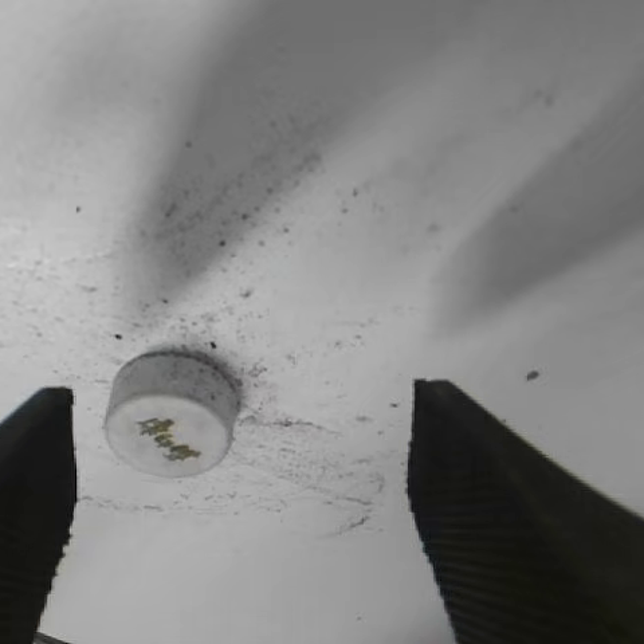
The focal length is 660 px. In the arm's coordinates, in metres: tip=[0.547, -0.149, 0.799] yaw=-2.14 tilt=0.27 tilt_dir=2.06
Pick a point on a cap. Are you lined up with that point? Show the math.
Cap: at (171, 412)
Where the gripper would land: (259, 343)
Gap right in the image ≈ -0.018 m
Gap up in the image ≈ -0.010 m
Image right, in the arm's axes = (cos(yaw), sin(yaw)) = (cos(-2.14), sin(-2.14)) = (-0.539, -0.842)
Image up, in the arm's axes = (-sin(yaw), cos(yaw)) = (0.842, -0.539)
Move = gap right × image right + gap up × image up = -0.018 × (-0.539, -0.842) + (-0.010) × (0.842, -0.539) = (0.001, 0.021) m
Target = tip + move = (0.547, -0.149) + (0.001, 0.021) = (0.548, -0.128) m
Length of the move = √(0.001² + 0.021²) = 0.021 m
Lined up (within 0.02 m)? 0.021 ≥ 0.02, so no
